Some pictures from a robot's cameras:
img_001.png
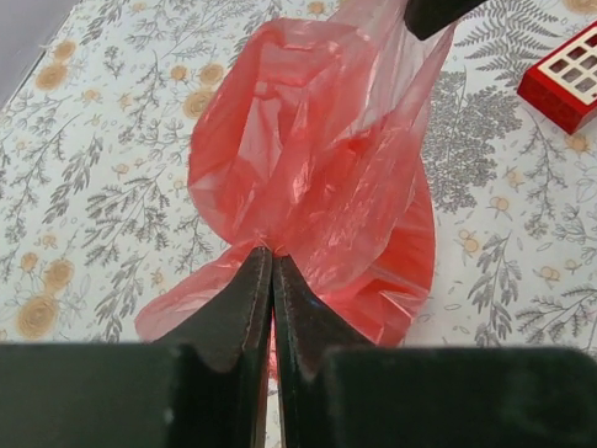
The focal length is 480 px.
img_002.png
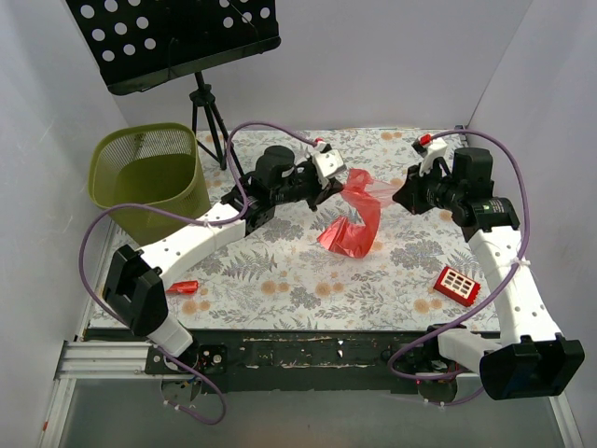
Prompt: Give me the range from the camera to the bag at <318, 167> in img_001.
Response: 0.161 meters.

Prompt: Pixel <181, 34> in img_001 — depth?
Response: 0.551 meters.

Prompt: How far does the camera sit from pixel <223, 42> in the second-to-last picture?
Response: 0.537 meters.

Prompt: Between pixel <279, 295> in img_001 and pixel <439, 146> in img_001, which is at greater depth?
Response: Pixel <439, 146> in img_001.

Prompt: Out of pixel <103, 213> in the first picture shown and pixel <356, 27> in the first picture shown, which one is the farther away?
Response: Pixel <103, 213> in the first picture shown.

